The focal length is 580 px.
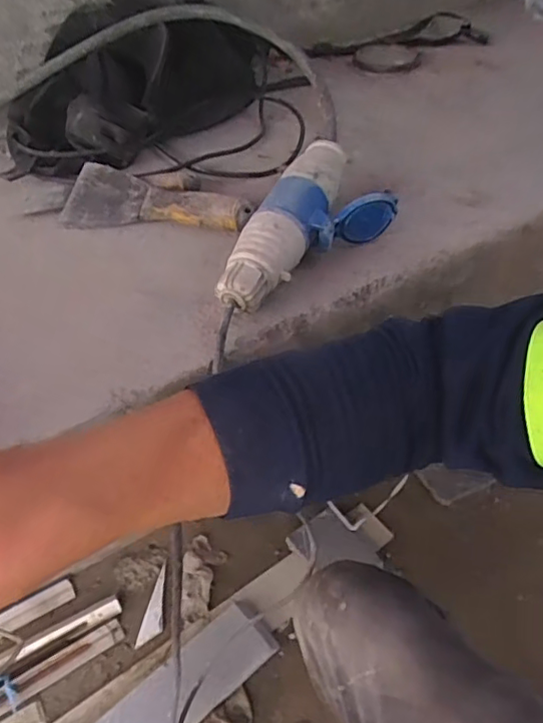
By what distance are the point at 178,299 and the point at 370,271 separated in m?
0.149

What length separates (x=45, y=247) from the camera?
1.676ft

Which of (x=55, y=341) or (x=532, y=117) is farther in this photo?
(x=532, y=117)

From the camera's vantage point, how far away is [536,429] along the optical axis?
256 mm

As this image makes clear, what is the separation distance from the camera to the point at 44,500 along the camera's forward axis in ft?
0.745

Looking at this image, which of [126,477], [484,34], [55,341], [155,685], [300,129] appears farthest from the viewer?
[155,685]

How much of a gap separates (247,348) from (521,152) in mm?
388

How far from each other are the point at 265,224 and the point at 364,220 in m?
0.086

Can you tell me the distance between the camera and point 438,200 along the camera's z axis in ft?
1.719

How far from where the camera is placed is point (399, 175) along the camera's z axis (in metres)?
0.547

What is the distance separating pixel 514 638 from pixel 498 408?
923 mm

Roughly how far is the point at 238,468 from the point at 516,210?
15.27 inches

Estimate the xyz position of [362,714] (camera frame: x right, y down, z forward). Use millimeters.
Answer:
(83, 324, 531)

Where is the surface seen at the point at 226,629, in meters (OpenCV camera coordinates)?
(-0.074, 0.448, 0.967)

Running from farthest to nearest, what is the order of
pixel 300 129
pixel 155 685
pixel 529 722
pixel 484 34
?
pixel 155 685
pixel 484 34
pixel 300 129
pixel 529 722

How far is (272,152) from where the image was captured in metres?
0.610

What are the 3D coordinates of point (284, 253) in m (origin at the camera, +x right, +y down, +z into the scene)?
(0.009, -0.078, 0.422)

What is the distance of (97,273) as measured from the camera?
1.570 feet

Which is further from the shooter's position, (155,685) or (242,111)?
(155,685)

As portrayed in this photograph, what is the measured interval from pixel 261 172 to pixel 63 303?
0.795 ft

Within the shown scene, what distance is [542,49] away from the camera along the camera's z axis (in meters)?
0.767

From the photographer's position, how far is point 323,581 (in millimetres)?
618

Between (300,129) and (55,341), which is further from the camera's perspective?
(300,129)
